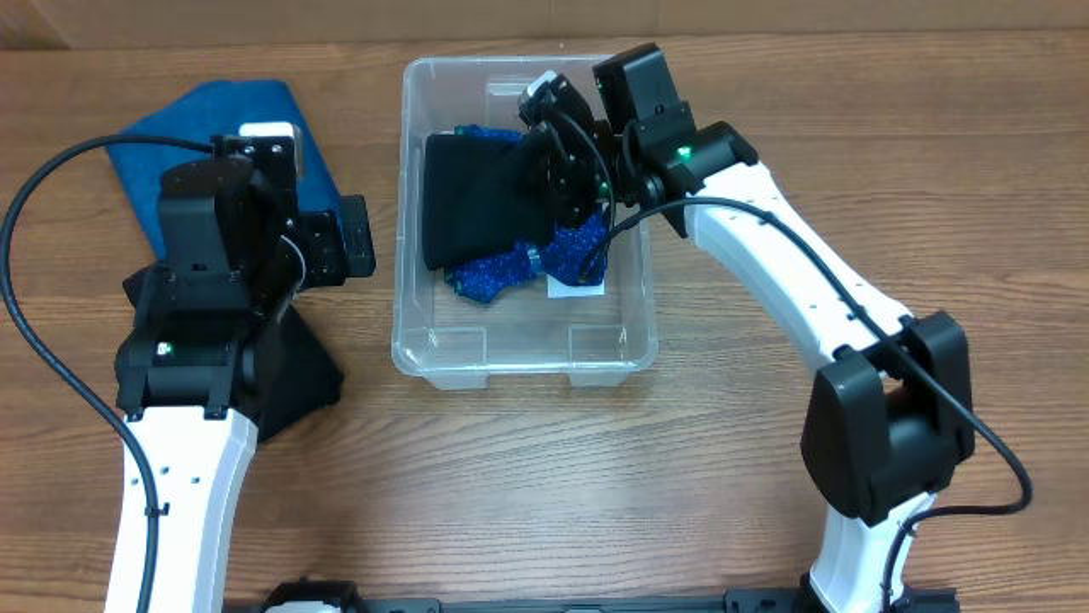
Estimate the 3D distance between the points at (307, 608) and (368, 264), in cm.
29.5
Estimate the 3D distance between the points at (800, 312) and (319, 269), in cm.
37.1
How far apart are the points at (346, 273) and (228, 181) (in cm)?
16.4
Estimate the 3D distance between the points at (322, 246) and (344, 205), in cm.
3.9
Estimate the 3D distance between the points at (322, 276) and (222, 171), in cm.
14.5
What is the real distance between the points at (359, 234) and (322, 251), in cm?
3.4
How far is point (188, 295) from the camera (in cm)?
49.7
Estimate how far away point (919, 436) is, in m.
0.491
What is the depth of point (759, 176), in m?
0.569
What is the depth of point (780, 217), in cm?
54.3
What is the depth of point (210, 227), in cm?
47.4
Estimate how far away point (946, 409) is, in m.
0.477
